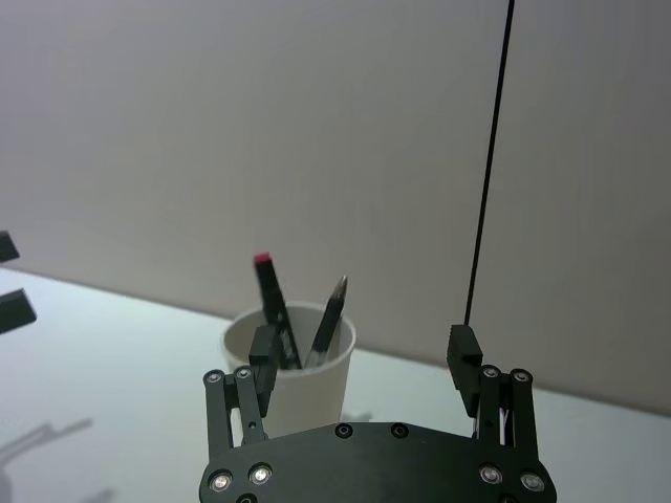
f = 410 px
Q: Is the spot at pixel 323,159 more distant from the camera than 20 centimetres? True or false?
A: true
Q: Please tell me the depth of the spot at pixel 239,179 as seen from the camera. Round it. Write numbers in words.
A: forty-four centimetres
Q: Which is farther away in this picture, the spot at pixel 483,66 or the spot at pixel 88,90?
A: the spot at pixel 88,90
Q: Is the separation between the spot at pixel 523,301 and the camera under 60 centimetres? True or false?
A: true
